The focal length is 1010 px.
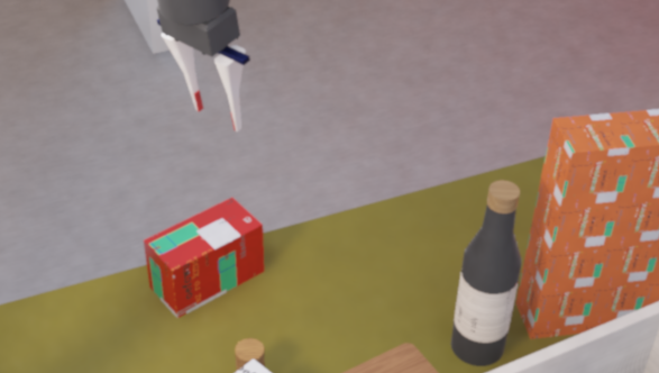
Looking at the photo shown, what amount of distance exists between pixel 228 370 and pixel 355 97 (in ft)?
5.110

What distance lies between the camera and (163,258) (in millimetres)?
1126

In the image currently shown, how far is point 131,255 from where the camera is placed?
2.138m

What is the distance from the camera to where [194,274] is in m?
1.141

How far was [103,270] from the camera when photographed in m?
2.104

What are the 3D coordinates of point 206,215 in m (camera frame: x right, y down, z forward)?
(-0.145, 0.034, 1.183)

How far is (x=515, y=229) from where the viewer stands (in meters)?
1.291

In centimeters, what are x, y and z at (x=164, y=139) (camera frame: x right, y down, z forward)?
(-40.0, -11.3, 244.3)

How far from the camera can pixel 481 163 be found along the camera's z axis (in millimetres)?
2398

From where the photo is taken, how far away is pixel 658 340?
3.220ft

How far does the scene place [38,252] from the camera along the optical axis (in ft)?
7.022

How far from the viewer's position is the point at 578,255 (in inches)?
42.21

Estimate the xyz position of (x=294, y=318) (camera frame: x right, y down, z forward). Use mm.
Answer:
(-40, 153, 1168)
